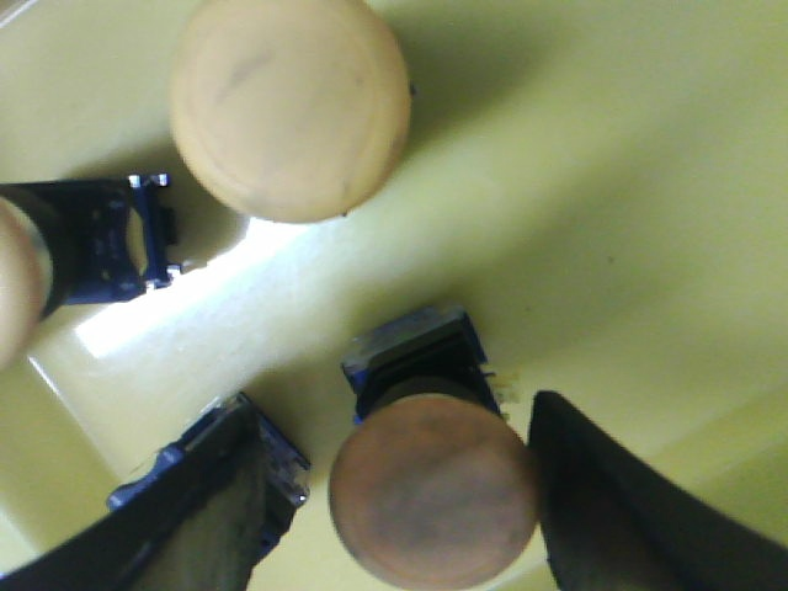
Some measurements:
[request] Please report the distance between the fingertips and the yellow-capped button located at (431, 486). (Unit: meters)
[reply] 0.015 meters
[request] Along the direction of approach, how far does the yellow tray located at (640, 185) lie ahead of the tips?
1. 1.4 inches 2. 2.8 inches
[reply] 2
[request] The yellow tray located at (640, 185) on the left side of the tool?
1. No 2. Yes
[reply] 1
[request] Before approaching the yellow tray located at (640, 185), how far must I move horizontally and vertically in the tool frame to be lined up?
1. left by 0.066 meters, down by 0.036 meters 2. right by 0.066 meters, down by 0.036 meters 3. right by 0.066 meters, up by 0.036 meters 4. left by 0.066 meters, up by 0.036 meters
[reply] 3
